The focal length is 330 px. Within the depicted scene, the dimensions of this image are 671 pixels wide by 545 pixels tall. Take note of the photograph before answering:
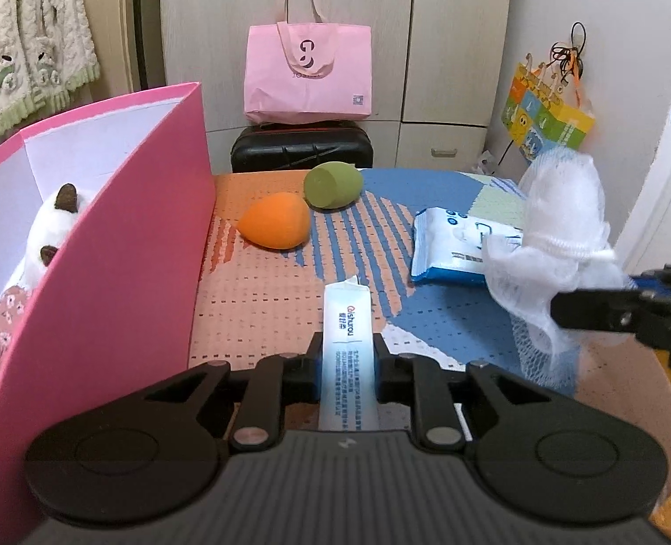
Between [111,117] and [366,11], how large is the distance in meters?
0.795

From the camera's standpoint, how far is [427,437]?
0.196ft

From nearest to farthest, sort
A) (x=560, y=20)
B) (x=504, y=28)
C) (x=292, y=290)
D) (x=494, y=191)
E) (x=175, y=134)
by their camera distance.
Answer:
(x=175, y=134) < (x=292, y=290) < (x=494, y=191) < (x=560, y=20) < (x=504, y=28)

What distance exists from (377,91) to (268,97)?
347mm

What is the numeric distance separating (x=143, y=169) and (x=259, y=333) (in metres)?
0.107

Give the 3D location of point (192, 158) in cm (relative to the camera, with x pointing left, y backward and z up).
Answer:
(9.6, -19.5, 7.5)

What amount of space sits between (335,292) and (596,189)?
127mm

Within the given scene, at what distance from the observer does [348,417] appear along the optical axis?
10.6 cm

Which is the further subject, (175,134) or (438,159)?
(438,159)

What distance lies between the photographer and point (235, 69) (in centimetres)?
73.6

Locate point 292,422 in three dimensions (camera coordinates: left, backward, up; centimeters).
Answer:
(2.0, -14.2, -7.0)

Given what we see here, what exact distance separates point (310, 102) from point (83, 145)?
0.603 meters

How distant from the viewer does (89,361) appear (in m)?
0.068

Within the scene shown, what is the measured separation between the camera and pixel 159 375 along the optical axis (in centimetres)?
11.8

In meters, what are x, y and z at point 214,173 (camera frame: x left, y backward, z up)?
(0.373, -0.927, 0.301)

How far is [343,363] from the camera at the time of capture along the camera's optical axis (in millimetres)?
121

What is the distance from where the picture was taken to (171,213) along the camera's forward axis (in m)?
0.153

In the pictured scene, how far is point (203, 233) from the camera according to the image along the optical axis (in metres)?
0.229

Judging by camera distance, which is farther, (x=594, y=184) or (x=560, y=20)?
(x=560, y=20)

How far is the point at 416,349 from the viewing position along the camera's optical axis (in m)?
0.175

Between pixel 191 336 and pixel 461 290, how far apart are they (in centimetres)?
17.2

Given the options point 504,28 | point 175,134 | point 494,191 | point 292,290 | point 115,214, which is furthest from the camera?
point 504,28

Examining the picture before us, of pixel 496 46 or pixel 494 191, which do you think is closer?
pixel 494 191
